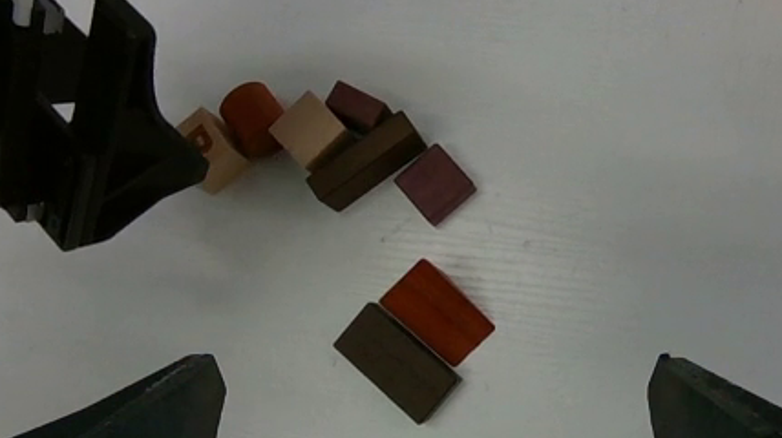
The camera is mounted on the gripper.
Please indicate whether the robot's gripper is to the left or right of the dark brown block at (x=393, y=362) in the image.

Right.

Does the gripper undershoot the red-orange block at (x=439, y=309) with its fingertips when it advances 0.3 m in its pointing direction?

No.

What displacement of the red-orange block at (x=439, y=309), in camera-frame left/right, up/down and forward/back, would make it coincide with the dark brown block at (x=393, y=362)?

Left: 0.022 m; down: 0.026 m; forward: 0.009 m.

